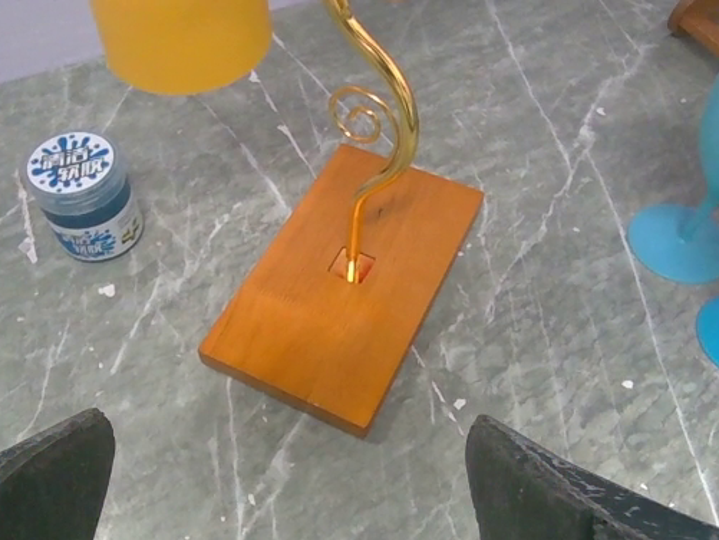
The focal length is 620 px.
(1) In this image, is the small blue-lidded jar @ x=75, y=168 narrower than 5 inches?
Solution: Yes.
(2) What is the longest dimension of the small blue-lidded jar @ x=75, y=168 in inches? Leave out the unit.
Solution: 3.5
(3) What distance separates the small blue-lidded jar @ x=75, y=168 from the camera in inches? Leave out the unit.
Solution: 16.3
